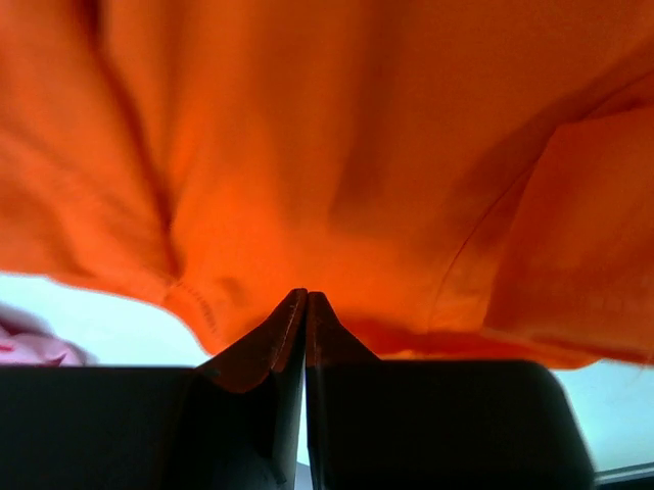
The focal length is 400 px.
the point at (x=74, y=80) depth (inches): 5
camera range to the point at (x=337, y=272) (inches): 7
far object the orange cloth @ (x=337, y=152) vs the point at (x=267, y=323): orange cloth @ (x=337, y=152)
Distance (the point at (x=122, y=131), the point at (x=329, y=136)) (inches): 3
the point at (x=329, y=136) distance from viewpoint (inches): 5
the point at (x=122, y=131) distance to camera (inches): 6
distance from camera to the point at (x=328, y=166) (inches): 6
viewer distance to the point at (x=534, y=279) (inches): 5
